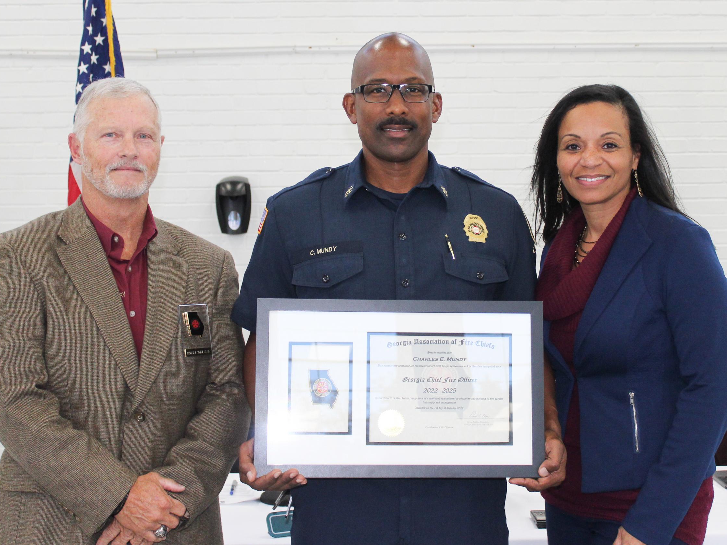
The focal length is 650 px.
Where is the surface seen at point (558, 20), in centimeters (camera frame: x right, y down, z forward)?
(122, -158, 405)

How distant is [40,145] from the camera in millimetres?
4029

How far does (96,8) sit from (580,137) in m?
2.63

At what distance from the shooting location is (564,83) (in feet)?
13.4

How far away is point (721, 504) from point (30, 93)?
13.8ft

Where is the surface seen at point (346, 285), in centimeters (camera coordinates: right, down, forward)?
(-5, 3, 177)

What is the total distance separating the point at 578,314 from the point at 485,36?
2827 millimetres

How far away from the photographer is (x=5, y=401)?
1.59 metres

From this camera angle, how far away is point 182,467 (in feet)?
5.57

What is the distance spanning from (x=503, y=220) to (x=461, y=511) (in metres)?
0.80

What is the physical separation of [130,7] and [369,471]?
11.6 feet

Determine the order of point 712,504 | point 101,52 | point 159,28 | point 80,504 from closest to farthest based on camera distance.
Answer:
point 80,504 < point 712,504 < point 101,52 < point 159,28

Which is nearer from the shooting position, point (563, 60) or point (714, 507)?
point (714, 507)

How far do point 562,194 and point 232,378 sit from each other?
3.71 ft

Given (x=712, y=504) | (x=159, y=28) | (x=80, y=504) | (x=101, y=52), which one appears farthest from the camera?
(x=159, y=28)

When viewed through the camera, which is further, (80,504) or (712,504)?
(712,504)

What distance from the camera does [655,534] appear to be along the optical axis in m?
1.50

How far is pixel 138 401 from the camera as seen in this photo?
1.69 metres

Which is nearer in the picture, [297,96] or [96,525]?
[96,525]

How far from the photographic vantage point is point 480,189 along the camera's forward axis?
1898 millimetres

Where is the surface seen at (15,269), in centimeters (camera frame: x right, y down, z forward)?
(-88, -1, 165)

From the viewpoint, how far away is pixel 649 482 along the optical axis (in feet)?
5.02

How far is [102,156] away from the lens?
1.78 meters
